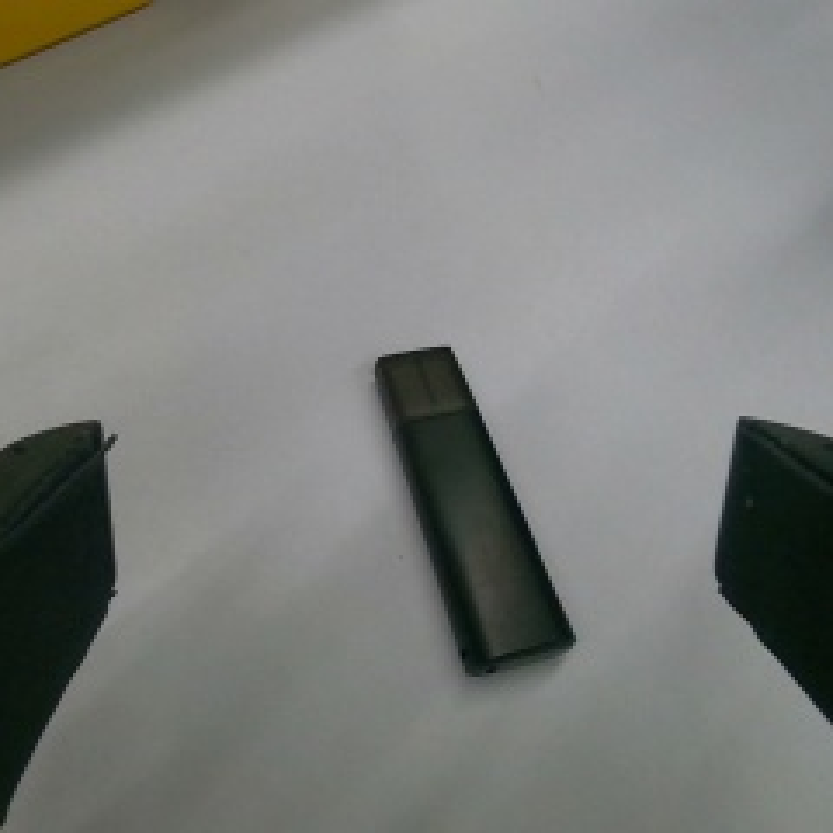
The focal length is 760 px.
Question: Quick check: width of the black USB stick? [centimeters]
Answer: 1.7

Question: longest dimension the black USB stick
[centimeters]
Answer: 6.0

